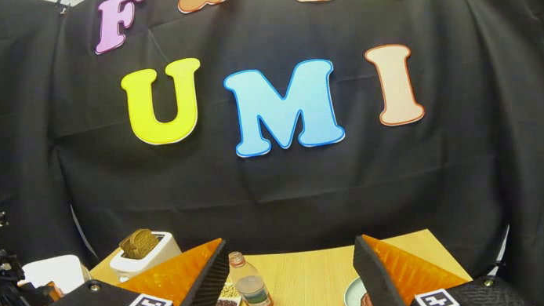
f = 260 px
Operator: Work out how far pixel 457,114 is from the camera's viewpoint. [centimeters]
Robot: 70.2 cm
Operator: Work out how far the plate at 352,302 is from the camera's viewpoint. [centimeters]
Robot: 44.6 cm
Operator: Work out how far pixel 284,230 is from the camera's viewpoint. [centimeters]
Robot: 81.9 cm
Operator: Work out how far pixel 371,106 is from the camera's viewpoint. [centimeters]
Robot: 75.5 cm
